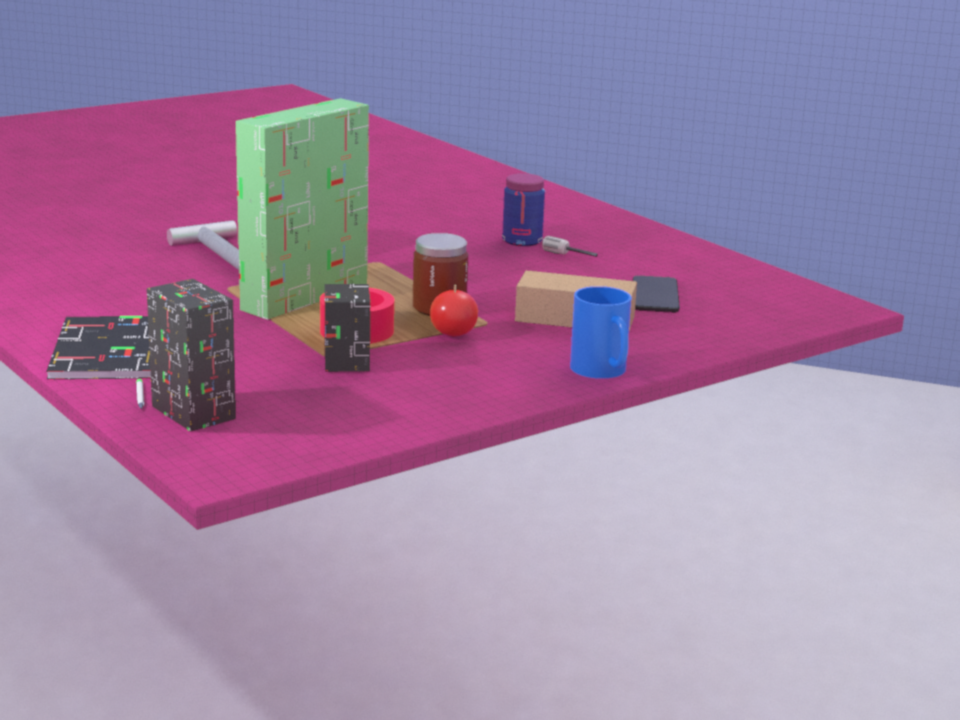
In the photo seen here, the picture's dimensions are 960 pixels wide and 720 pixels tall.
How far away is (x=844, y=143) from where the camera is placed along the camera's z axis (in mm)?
4318

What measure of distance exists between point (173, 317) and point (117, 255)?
68.0cm

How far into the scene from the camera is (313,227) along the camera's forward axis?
229.5cm

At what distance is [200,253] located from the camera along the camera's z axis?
2.545 meters

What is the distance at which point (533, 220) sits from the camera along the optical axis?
8.586 feet

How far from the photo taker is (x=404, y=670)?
303.7 cm

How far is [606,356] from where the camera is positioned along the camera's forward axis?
2.106m

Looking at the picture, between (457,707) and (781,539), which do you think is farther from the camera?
(781,539)

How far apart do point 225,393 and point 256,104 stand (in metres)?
1.711

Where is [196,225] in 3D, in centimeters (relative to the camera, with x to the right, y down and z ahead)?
(-46.0, -21.8, 258.6)

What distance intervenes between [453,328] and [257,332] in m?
0.275

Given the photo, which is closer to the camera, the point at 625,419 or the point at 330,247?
the point at 330,247

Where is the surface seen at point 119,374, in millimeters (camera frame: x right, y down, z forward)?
(-465, 19, 2059)

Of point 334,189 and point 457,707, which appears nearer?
point 334,189

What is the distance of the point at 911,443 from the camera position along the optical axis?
4.092 m

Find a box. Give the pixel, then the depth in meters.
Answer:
(347, 327), 2.078 meters

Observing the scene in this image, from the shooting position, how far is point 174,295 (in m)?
1.900

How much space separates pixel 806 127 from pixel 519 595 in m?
1.718
